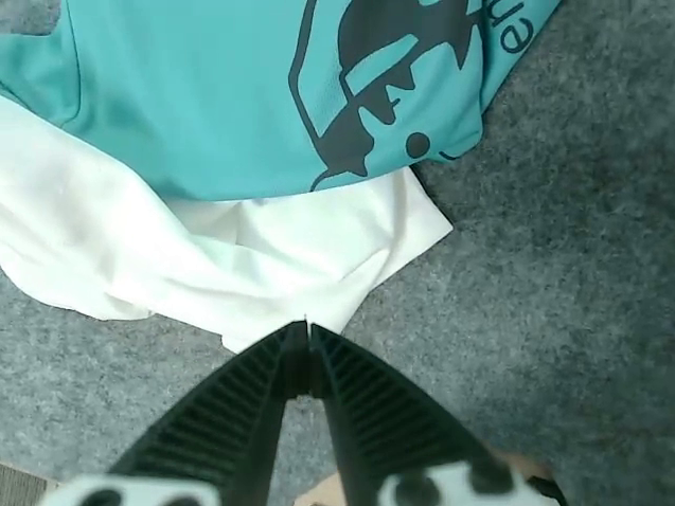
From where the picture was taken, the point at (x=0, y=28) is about 8.9 inches away.
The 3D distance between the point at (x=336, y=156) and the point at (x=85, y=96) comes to 4.1 inches.
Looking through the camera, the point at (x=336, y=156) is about 7.3 inches away.
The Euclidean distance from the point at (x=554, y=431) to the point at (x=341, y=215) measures 5.7 inches.
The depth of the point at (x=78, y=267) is 6.9 inches.
